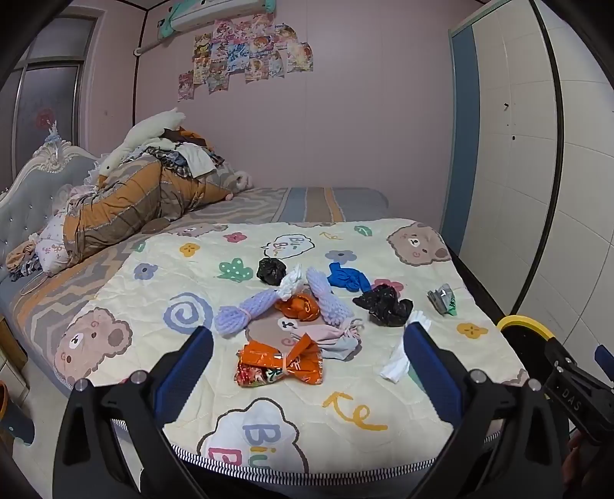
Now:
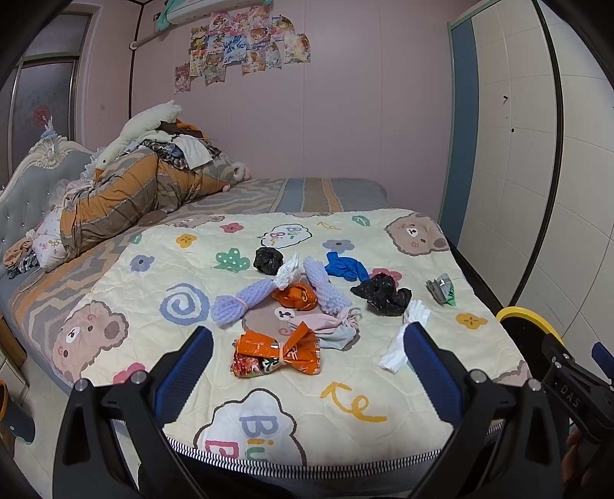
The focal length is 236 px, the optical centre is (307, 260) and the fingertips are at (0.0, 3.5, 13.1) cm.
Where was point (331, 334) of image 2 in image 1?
[333, 345]
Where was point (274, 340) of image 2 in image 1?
[277, 350]
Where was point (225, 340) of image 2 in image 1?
[229, 349]
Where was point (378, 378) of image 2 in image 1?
[379, 387]
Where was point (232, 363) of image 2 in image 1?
[236, 373]
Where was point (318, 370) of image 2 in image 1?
[321, 380]
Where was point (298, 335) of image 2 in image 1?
[301, 346]
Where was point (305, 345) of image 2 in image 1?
[308, 356]
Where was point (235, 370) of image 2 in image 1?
[239, 379]
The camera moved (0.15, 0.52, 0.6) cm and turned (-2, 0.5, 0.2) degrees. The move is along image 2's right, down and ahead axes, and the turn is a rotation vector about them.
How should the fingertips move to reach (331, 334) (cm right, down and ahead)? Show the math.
In image 1: (333, 345)
Lens distortion: small
Without the rotation = (333, 345) rotated by (2, -0.5, -0.2) degrees = (331, 336)
Disparity in y = 336 - 334 = 2 px, too small to triangulate
Depth by eye ≈ 33.4 cm
Right of the camera ≈ 3.5 cm
Down from the camera ≈ 10.8 cm
Offset = (right, down, depth) - fingertips = (3.5, 10.8, 33.4) - (0.0, 3.5, 13.1) = (3.5, 7.3, 20.3) cm
Would the fingertips close on that exact spot? no
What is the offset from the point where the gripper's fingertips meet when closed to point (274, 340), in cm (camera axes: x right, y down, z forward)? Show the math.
In image 1: (277, 350)
Lens distortion: small
Without the rotation = (277, 350) rotated by (2, -0.5, -0.2) degrees = (276, 341)
Disparity in x = 276 - 274 = 2 px, too small to triangulate
Depth by eye ≈ 30.2 cm
Right of the camera ≈ -4.4 cm
Down from the camera ≈ 10.6 cm
Offset = (right, down, depth) - fingertips = (-4.4, 10.6, 30.2) - (0.0, 3.5, 13.1) = (-4.4, 7.1, 17.1) cm
Would the fingertips close on that exact spot? no
